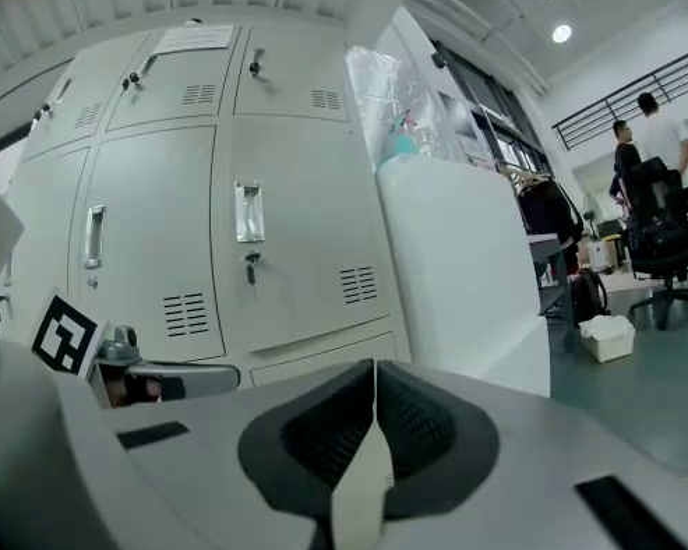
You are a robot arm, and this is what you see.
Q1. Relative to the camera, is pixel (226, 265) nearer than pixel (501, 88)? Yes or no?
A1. Yes.

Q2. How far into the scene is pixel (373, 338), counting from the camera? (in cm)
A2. 39.4 cm.

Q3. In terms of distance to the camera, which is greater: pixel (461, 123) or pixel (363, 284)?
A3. Pixel (461, 123) is the more distant one.

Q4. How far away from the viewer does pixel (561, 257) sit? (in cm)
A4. About 90.6 cm from the camera.

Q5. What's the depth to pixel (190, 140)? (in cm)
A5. The depth is 31.5 cm.

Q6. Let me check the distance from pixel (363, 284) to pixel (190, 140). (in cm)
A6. About 43.7 cm.

